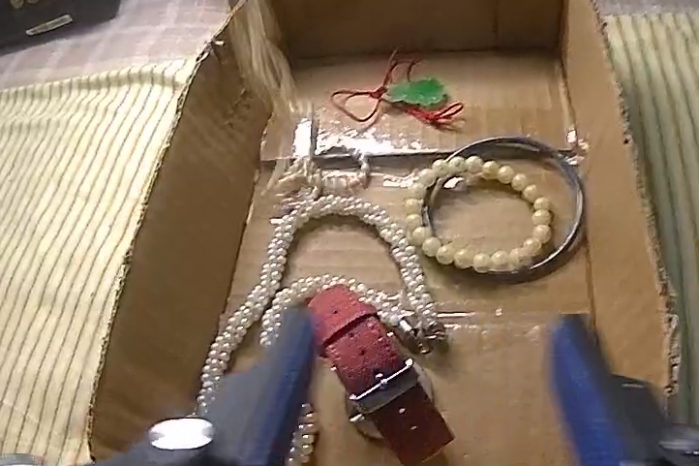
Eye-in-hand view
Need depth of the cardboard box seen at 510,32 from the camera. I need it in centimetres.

~31.8 cm

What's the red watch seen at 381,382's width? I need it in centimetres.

~2.0 cm

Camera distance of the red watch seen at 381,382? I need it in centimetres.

~15.9 cm

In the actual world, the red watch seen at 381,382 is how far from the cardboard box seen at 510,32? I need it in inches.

~8.5 in

